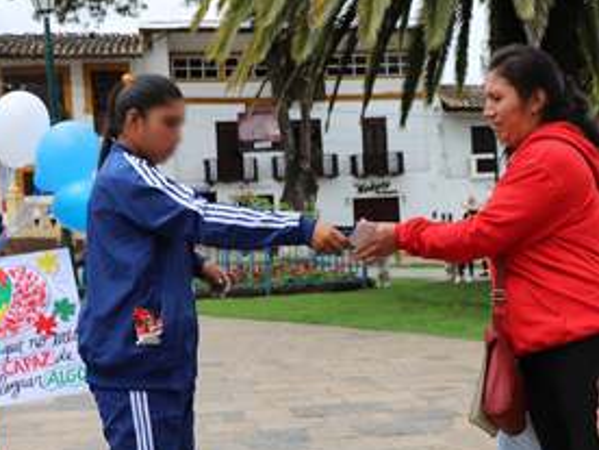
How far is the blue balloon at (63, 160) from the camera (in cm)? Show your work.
Edges: (58, 122), (58, 191)
Real size: about 25.1 cm
Apparent size = 191 - 122 = 69 px
Focal length: about 1010 px
Depth = focal length * real size / apparent size = 1010 * 25.1 / 69 = 367.4 cm
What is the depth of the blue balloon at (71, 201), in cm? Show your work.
Edges: (90, 177), (81, 232)
Real size: about 20.2 cm
Apparent size = sqrt((90 - 81)^2 + (232 - 177)^2) = 56 px
Depth = focal length * real size / apparent size = 1010 * 20.2 / 56 = 364.3 cm
